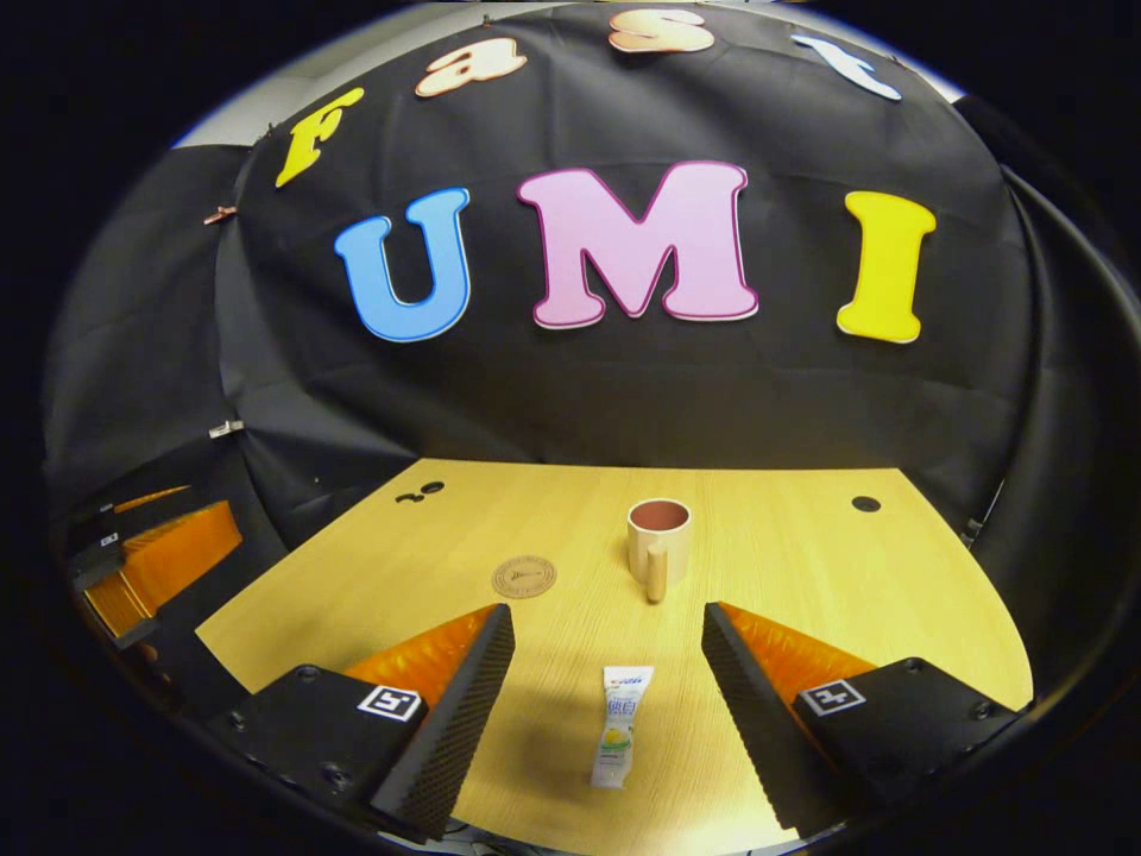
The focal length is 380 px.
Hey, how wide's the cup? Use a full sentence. In reality, the cup is 68 mm wide.
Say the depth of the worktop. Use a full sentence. The camera sees the worktop at a depth of 355 mm.
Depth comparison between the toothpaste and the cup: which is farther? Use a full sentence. Of the toothpaste and the cup, the one with the larger depth is the cup.
